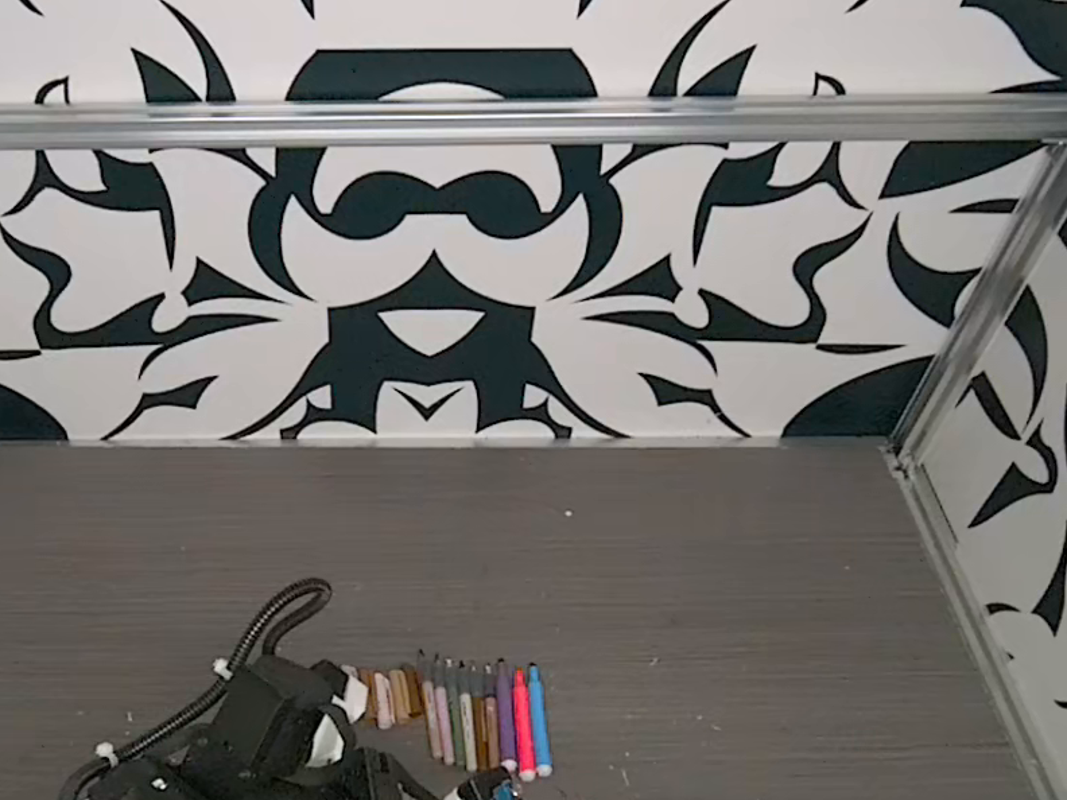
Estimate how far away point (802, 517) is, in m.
1.205
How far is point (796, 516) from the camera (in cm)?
120.4
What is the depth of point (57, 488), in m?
1.245
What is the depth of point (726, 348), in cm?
117.3
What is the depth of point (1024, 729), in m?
1.042
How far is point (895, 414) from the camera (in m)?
1.254
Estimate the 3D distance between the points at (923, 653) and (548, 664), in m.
0.411
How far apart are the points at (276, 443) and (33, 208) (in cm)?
39.2
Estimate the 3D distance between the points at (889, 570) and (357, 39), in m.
0.786
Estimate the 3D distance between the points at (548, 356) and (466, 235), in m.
0.188
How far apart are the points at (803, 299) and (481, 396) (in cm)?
37.1
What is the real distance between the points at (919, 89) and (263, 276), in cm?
66.2
